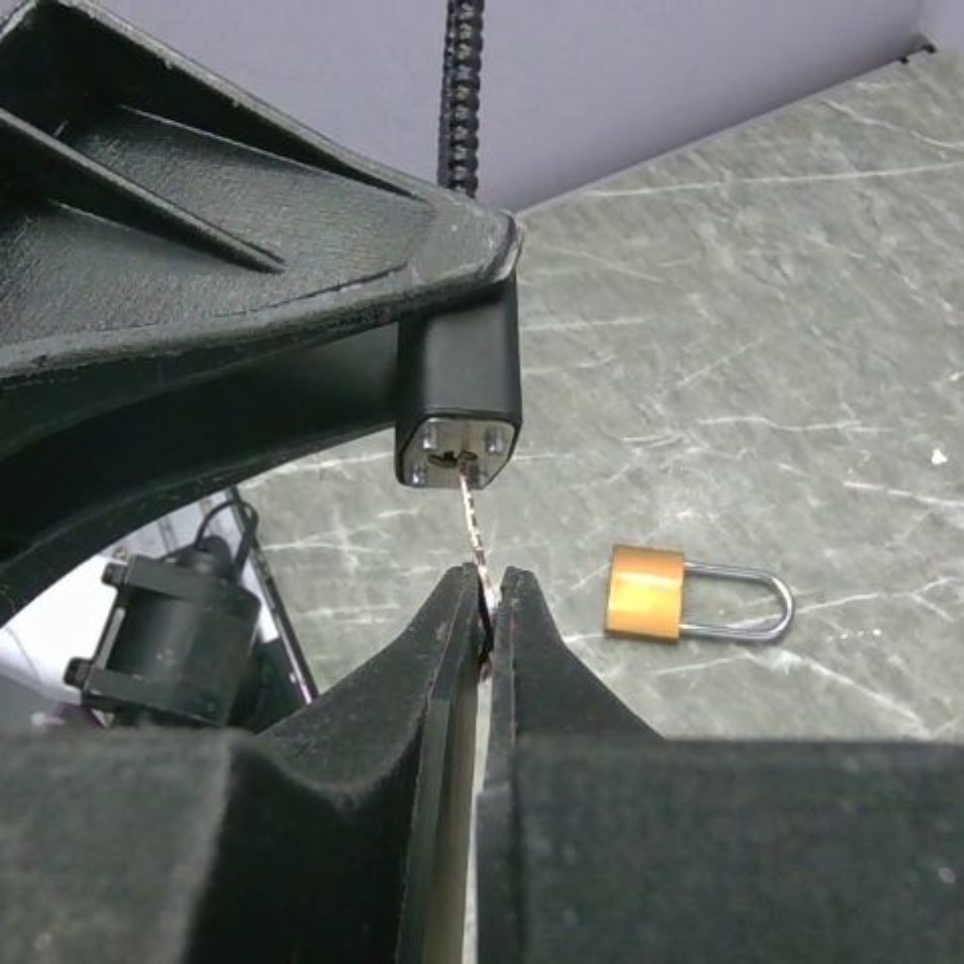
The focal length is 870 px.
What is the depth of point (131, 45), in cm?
13.3
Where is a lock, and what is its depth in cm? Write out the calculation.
Position in the image: (647, 571)
Edge pixels: (610, 589), (793, 611)
Apparent size = √((793 - 610)² + (611 - 589)²) = 184 px
True size ≈ 11.7 cm
Distance from the camera = focal length × true size / apparent size = 870 × 11.7 / 184 = 55.3 cm
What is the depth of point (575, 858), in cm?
3.0
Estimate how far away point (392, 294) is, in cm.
13.1
